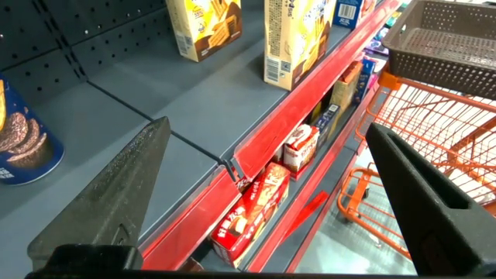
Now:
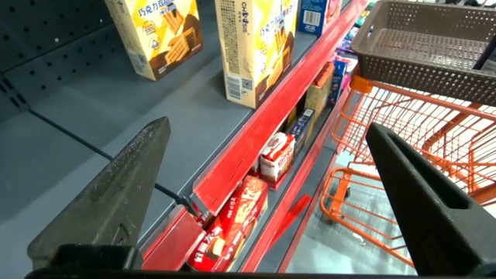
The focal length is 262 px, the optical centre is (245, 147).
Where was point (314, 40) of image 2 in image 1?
[347, 33]
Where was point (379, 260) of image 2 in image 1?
[393, 263]
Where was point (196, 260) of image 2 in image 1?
[219, 235]
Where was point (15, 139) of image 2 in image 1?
[77, 105]
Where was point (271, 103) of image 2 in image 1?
[305, 87]
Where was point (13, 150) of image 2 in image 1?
[77, 113]
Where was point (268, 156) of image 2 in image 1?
[292, 145]
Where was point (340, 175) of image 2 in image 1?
[359, 175]
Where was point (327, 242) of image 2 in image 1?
[341, 240]
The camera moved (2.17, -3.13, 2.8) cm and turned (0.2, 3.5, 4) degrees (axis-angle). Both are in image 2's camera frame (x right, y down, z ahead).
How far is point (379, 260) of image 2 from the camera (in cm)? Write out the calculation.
In image 1: (393, 263)
Lens distortion: small
Corrected for the turn = (393, 263) rotated by (-0.2, -3.5, -4) degrees = (380, 251)
Parallax in y = 251 - 260 = -9 px, too small to triangulate
Depth ≈ 110.4 cm
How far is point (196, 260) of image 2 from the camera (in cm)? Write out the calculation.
In image 1: (219, 235)
Lens distortion: small
Corrected for the turn = (219, 235) rotated by (-0.2, -3.5, -4) degrees = (209, 239)
Parallax in y = 239 - 260 = -21 px
Pixels from centre = 239 - 147 = 92 px
Depth = (focal length * move down - pixels from centre * move ahead) / parallax = (262 * (-3.13) - 92 * 2.8) / (-21) = (-820.06 - 257.6) / (-21) = -1077.66 / (-21) = 51.3 cm
